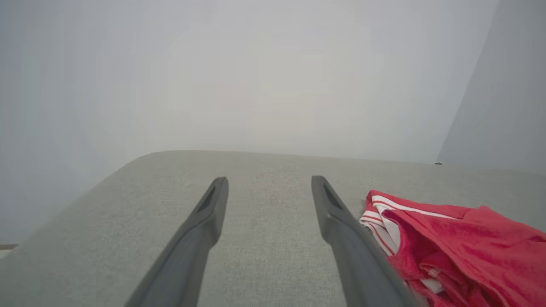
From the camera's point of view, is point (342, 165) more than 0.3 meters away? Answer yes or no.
Yes

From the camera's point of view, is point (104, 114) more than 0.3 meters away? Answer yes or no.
Yes

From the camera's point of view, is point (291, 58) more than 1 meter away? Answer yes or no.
No

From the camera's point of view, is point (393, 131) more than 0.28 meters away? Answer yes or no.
Yes

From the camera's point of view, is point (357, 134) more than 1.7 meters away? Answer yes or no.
No

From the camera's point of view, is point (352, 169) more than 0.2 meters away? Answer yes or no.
Yes

